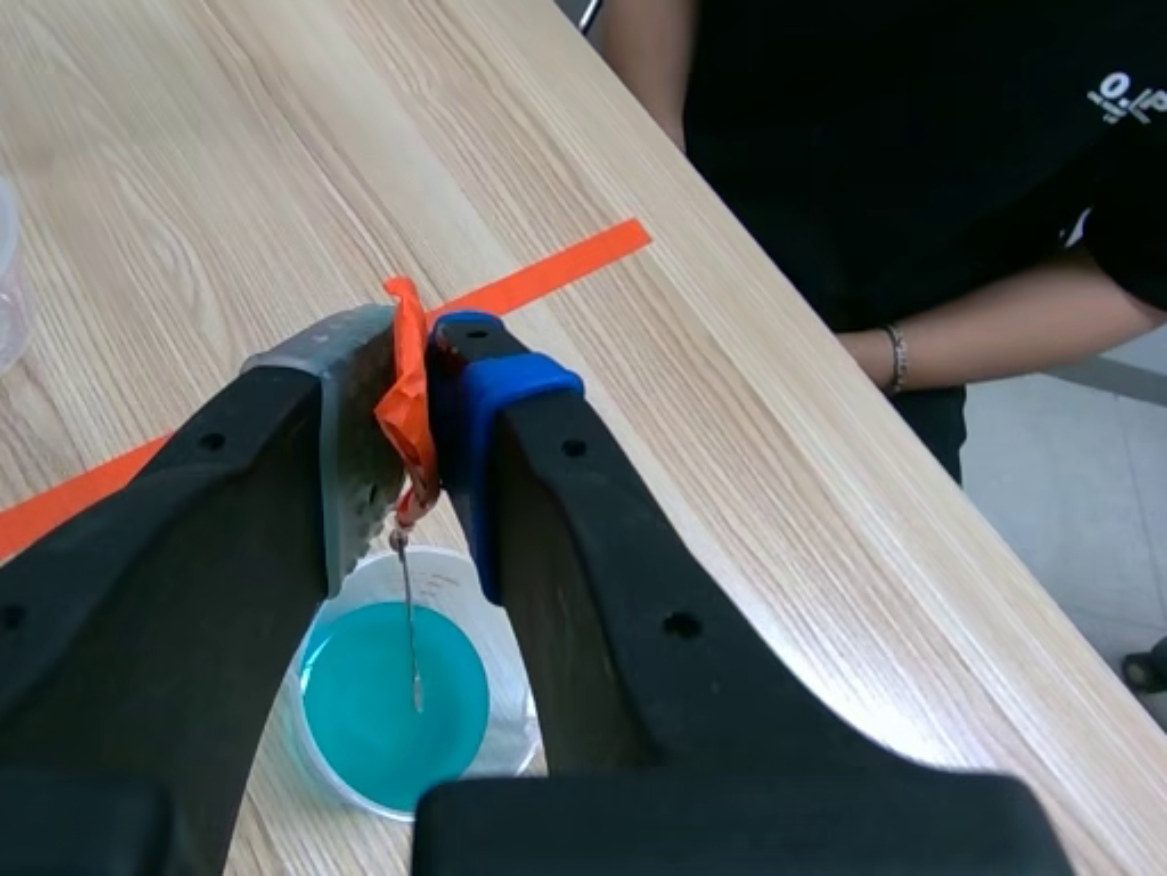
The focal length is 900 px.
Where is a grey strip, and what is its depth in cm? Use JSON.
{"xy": [1113, 375], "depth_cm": 147.2}
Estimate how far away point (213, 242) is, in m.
0.48
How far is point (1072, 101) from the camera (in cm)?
53.4
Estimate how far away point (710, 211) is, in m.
0.57
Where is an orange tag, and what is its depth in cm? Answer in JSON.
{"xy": [404, 414], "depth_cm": 11.2}
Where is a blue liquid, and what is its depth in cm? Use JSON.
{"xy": [388, 749], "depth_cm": 36.3}
